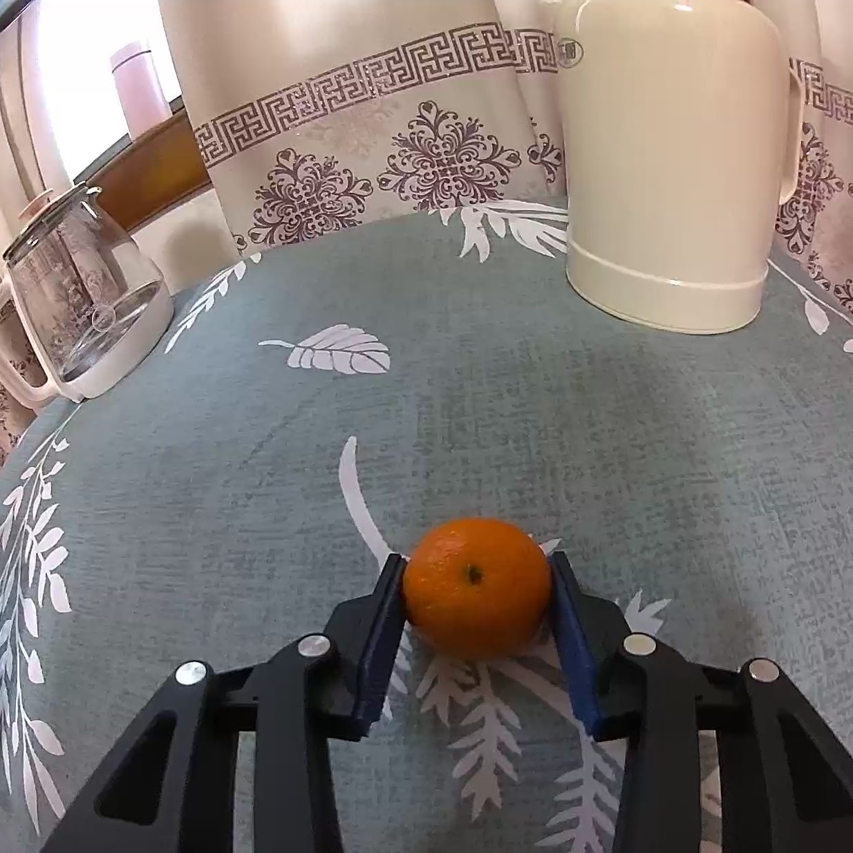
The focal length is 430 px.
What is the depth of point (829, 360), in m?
0.160
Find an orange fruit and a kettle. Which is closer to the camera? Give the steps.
Orange fruit: at (474, 578), depth: about 9.8 cm
Kettle: at (724, 142), depth: about 12.1 cm
Depths: 9.8 < 12.1
Closer to the camera: orange fruit
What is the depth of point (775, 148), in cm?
12.2
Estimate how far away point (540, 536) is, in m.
0.133
